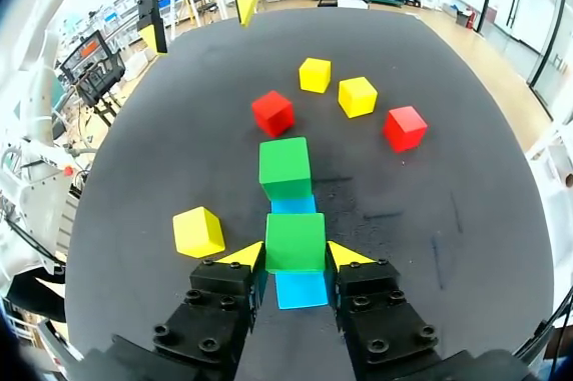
**With an aperture of 0.62 inches, is the gripper too narrow for the green cube at (295,235)?**
Yes

**Would you say the red cube at (404,129) is closer to the viewer than the green cube at (295,235), or farther from the viewer?**
Farther

**On screen, must the green cube at (295,235) move down or up to reach the yellow cube at (358,95)?**
Up

**In image coordinates, must the green cube at (295,235) move up or down to reach the red cube at (404,129)?**
Up

